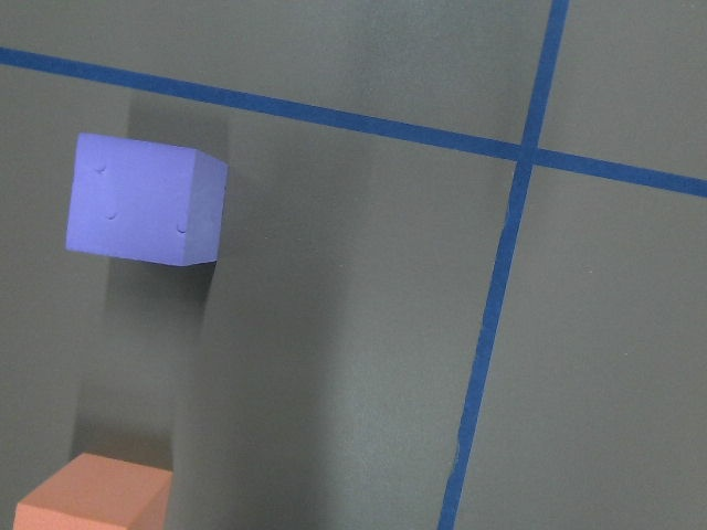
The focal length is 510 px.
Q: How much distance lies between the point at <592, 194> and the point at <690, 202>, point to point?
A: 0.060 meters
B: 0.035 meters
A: A: 0.060 meters
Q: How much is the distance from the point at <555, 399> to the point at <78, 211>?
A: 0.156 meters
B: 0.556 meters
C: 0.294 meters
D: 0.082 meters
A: C: 0.294 meters
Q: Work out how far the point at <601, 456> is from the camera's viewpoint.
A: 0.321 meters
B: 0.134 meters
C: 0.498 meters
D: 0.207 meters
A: A: 0.321 meters
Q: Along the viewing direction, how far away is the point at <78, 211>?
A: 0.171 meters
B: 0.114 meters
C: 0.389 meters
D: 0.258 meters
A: D: 0.258 meters
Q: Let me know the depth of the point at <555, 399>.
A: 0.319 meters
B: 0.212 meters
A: A: 0.319 meters
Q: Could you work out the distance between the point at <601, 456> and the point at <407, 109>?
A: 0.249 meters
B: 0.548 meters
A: A: 0.249 meters
